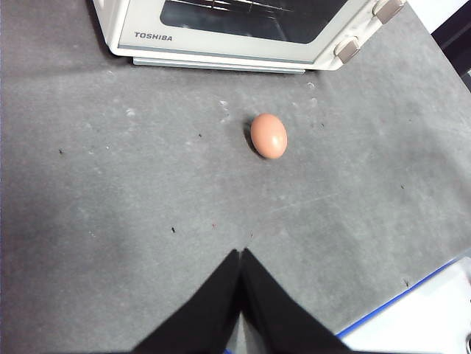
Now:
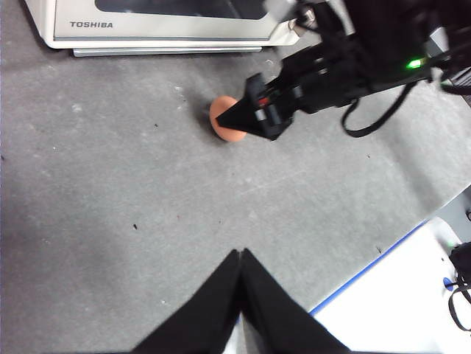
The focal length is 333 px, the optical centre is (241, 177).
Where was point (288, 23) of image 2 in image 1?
[333, 49]
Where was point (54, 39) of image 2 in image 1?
[118, 46]
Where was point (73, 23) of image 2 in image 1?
[137, 33]
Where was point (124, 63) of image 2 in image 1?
[177, 74]
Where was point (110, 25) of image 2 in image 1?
[170, 38]
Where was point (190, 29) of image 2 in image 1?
[240, 47]
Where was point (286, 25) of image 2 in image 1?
[332, 51]
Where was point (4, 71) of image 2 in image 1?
[69, 72]
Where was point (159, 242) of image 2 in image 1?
[193, 247]
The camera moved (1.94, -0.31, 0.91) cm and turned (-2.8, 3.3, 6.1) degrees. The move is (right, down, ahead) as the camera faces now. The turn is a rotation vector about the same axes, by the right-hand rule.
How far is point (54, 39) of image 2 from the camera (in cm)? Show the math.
Match in image 1: (118, 46)
Lens distortion: small
Corrected for the turn = (118, 46) rotated by (2.8, -3.3, -6.1) degrees = (78, 39)
Parallax in x = 78 - 54 = 24 px
Pixels from centre = 78 - 241 = -163 px
Depth = (focal length * move right - pixels from centre * move ahead) / parallax = (333 * 1.94 - (-163) * 0.91) / 24 = (646.02 - (-148.33)) / 24 = 794.35 / 24 = 33.1 cm
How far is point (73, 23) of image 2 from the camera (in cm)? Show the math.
Match in image 1: (137, 33)
Lens distortion: small
Corrected for the turn = (137, 33) rotated by (2.8, -3.3, -6.1) degrees = (97, 23)
Parallax in x = 97 - 73 = 24 px
Pixels from centre = 97 - 241 = -144 px
Depth = (focal length * move right - pixels from centre * move ahead) / parallax = (333 * 1.94 - (-144) * 0.91) / 24 = (646.02 - (-131.04)) / 24 = 777.06 / 24 = 32.4 cm
